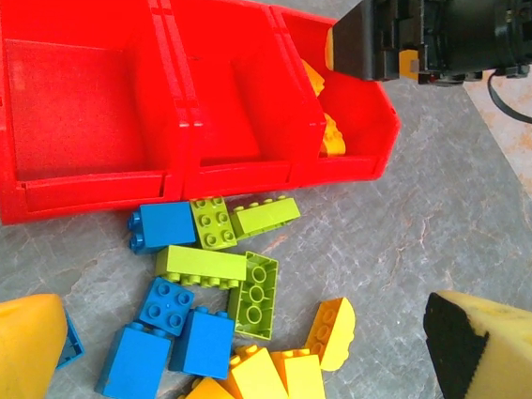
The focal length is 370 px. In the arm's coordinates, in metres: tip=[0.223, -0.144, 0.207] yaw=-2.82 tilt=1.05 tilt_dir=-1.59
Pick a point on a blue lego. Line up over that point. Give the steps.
Blue lego: pixel (201, 352)
Where the gripper would land: (102, 352)
Offset right in the picture ≈ 0.059 m
Offset up in the picture ≈ 0.000 m
Picture right, in the arm's axes = (cos(yaw), sin(yaw)) = (cos(-2.82), sin(-2.82)) = (-0.949, -0.316)
Picture up, in the arm's axes = (-sin(yaw), cos(yaw)) = (0.316, -0.949)
Move = offset right * picture right + offset up * picture up = 0.059 * (-0.949, -0.316) + 0.000 * (0.316, -0.949) = (-0.056, -0.019) m
New position = tip + move = (0.223, -0.144) + (-0.056, -0.019) = (0.167, -0.163) m
Distance to move = sqrt((-0.056)^2 + (-0.019)^2) = 0.059 m
Lined up already (within 0.02 m)? 0.059 >= 0.02, so no
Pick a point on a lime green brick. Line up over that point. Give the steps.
Lime green brick: pixel (187, 267)
Where the gripper would land: (102, 352)
Offset right in the picture ≈ 0.045 m
Offset up in the picture ≈ 0.056 m
Picture right, in the arm's axes = (cos(yaw), sin(yaw)) = (cos(-2.82), sin(-2.82)) = (-0.949, -0.316)
Picture up, in the arm's axes = (-sin(yaw), cos(yaw)) = (0.316, -0.949)
Move = offset right * picture right + offset up * picture up = 0.045 * (-0.949, -0.316) + 0.056 * (0.316, -0.949) = (-0.025, -0.067) m
New position = tip + move = (0.223, -0.144) + (-0.025, -0.067) = (0.198, -0.211) m
Distance to move = sqrt((-0.025)^2 + (-0.067)^2) = 0.072 m
Lined up already (within 0.02 m)? 0.072 >= 0.02, so no
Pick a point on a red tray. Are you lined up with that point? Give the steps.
Red tray: pixel (136, 91)
Where the gripper would land: (102, 352)
Offset right in the picture ≈ -0.008 m (measured parallel to the ground, though from here the point appears right of the landing spot)
Offset up in the picture ≈ 0.209 m
Picture right, in the arm's axes = (cos(yaw), sin(yaw)) = (cos(-2.82), sin(-2.82)) = (-0.949, -0.316)
Picture up, in the arm's axes = (-sin(yaw), cos(yaw)) = (0.316, -0.949)
Move = offset right * picture right + offset up * picture up = -0.008 * (-0.949, -0.316) + 0.209 * (0.316, -0.949) = (0.074, -0.196) m
New position = tip + move = (0.223, -0.144) + (0.074, -0.196) = (0.297, -0.340) m
Distance to move = sqrt(0.074^2 + (-0.196)^2) = 0.210 m
Lined up (within 0.02 m)? 0.210 >= 0.02, so no
